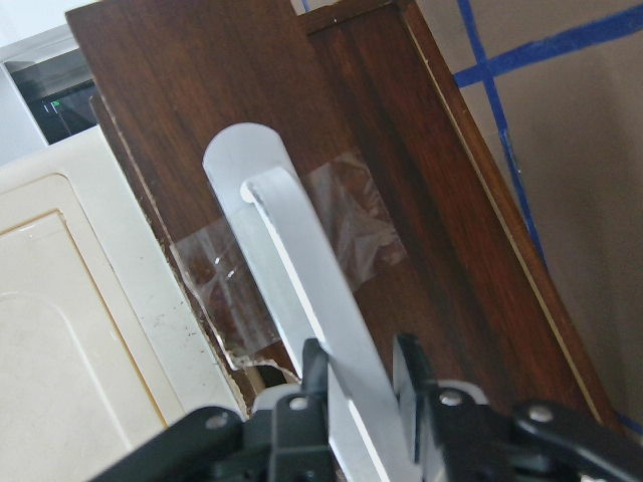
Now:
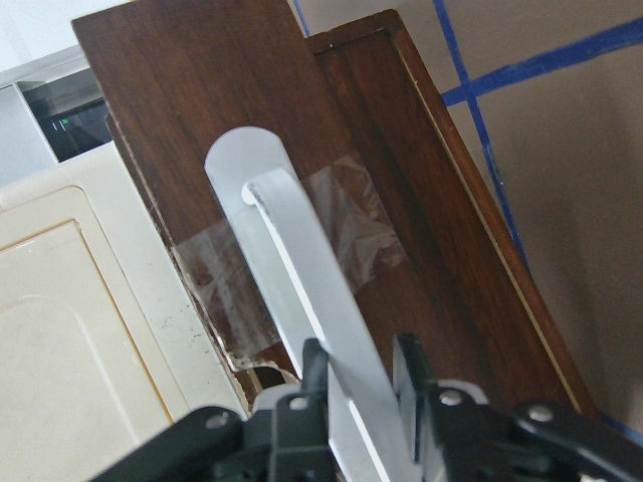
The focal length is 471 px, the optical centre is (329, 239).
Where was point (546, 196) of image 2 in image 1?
[568, 185]
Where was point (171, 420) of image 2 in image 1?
[164, 423]
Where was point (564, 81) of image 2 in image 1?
[596, 60]
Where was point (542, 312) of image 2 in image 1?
[558, 308]
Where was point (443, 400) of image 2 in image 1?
on the gripper
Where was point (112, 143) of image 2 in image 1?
[98, 127]
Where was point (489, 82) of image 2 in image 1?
[509, 61]
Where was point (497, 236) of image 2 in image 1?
[512, 227]
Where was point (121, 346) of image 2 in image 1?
[110, 346]
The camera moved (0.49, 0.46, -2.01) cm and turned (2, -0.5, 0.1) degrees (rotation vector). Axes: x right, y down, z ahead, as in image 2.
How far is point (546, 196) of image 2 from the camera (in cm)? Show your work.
Match in image 1: (568, 185)
Lens distortion: small
With the camera's turn undone = (568, 185) rotated by (-2, 0.5, -0.1) degrees = (572, 201)
Shift in x = 572 - 546 = 26 px
Pixels from centre = 572 - 329 = 243 px
Depth = (focal length * move right - pixels from centre * move ahead) / shift = (471 * 0.49 - 243 * (-2.01)) / 26 = (230.79 - (-488.43)) / 26 = 719.22 / 26 = 27.7 cm
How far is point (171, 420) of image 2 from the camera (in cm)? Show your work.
Match in image 1: (164, 423)
Lens distortion: small
With the camera's turn undone = (164, 423) rotated by (-2, 0.5, -0.1) degrees = (167, 442)
Shift in y = 442 - 420 = 22 px
Pixels from centre = 442 - 239 = 203 px
Depth = (focal length * move down - pixels from centre * move ahead) / shift = (471 * 0.46 - 203 * (-2.01)) / 22 = (216.66 - (-408.03)) / 22 = 624.69 / 22 = 28.4 cm
